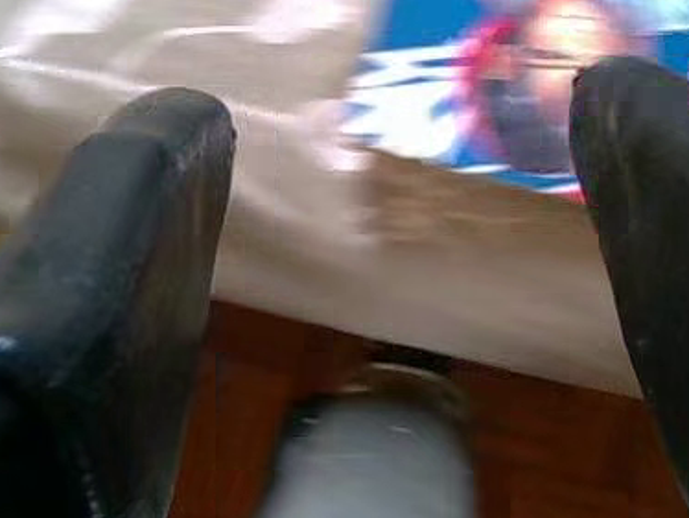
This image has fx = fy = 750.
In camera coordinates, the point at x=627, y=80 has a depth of 83 millimeters.
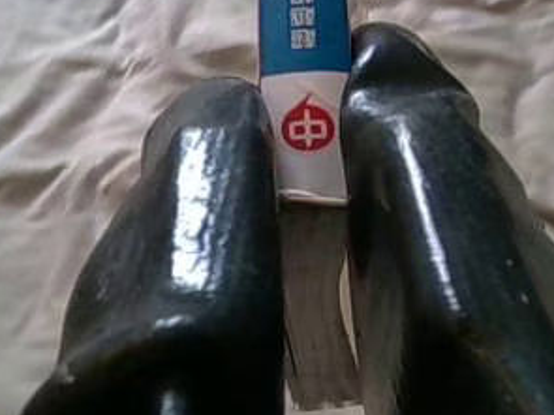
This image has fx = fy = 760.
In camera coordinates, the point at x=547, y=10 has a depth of 509 millimeters.
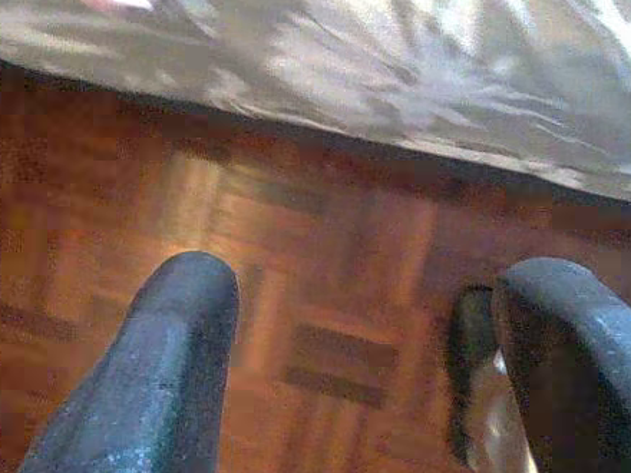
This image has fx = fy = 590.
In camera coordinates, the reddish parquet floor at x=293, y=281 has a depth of 673 millimeters.
